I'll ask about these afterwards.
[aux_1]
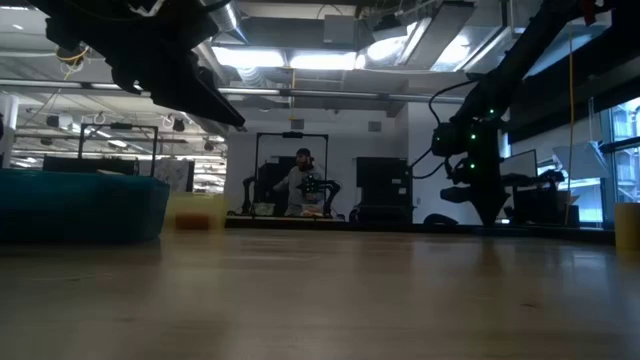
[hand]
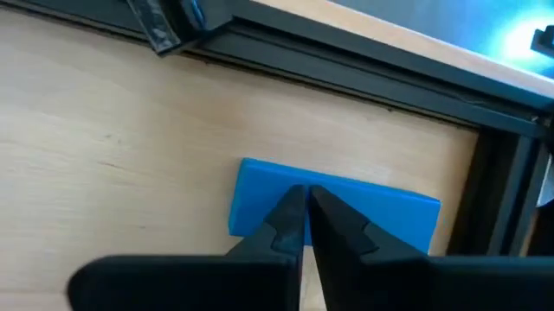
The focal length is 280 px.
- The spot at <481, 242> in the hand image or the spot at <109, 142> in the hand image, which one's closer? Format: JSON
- {"value": "spot at <109, 142> in the hand image"}
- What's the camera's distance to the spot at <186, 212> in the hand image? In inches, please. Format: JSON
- {"value_in": 4.7}
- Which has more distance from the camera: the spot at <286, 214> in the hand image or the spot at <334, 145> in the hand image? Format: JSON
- {"value": "spot at <334, 145> in the hand image"}
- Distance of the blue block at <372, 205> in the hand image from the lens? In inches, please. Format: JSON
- {"value_in": 4.7}
